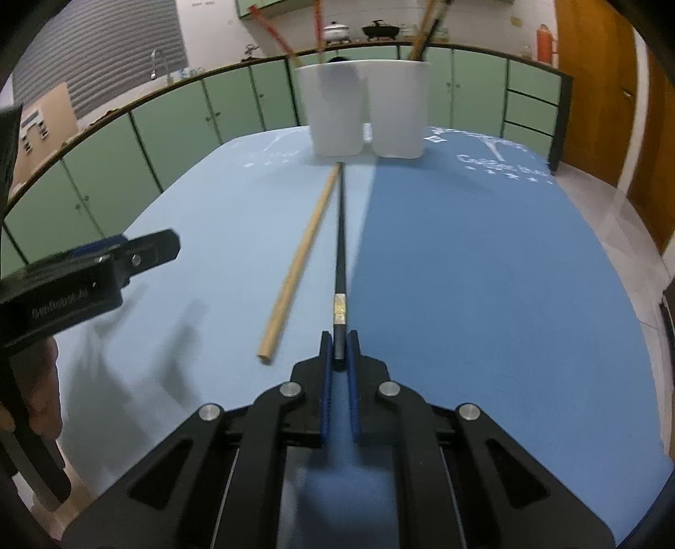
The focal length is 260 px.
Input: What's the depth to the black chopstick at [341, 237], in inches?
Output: ~7.4 inches
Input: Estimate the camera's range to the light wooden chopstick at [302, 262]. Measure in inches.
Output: ~6.9 inches
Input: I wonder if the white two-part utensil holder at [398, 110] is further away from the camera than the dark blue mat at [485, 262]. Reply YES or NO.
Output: YES
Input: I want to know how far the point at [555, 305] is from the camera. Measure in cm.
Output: ~12.8 centimetres
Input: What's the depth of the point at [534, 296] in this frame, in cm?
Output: ~13.6 centimetres
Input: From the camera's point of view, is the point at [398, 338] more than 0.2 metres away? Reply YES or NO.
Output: NO
